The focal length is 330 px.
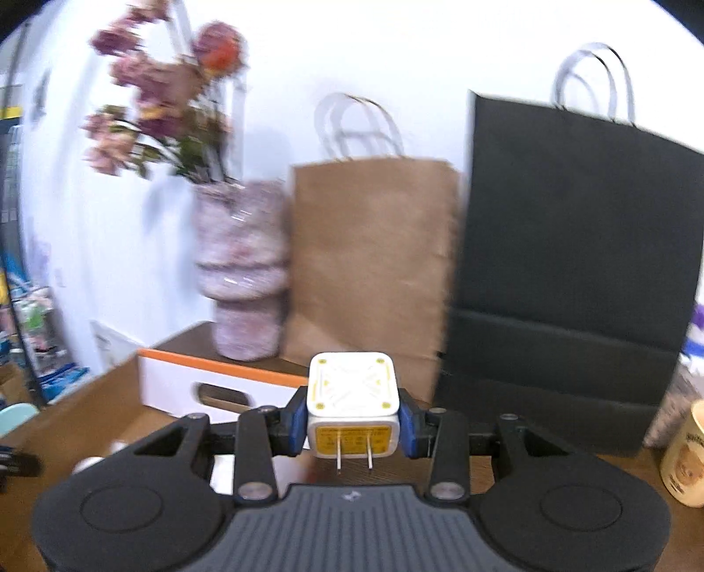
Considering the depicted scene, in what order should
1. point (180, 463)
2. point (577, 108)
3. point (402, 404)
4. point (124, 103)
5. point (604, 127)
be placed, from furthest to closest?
point (124, 103)
point (577, 108)
point (604, 127)
point (402, 404)
point (180, 463)

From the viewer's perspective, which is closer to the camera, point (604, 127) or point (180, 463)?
point (180, 463)

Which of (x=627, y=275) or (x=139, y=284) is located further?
(x=139, y=284)

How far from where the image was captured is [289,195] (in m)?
0.41

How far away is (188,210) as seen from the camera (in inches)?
21.77

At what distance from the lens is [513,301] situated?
269 mm

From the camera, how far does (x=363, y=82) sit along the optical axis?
0.35 meters

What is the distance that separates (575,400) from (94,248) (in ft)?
3.94

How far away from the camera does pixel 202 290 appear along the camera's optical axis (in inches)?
15.92

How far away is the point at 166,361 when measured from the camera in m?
0.30

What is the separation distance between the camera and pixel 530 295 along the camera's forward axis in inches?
10.29

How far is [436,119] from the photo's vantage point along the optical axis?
33.7 cm

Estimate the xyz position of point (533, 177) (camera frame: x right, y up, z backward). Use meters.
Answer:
(0.154, 0.121, -0.233)

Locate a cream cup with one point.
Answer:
(686, 458)

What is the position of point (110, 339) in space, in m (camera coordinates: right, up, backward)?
(-0.817, -0.073, -0.873)

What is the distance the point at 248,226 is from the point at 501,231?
28.1 centimetres

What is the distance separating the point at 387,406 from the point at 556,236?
0.23m

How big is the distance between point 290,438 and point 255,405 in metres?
0.21
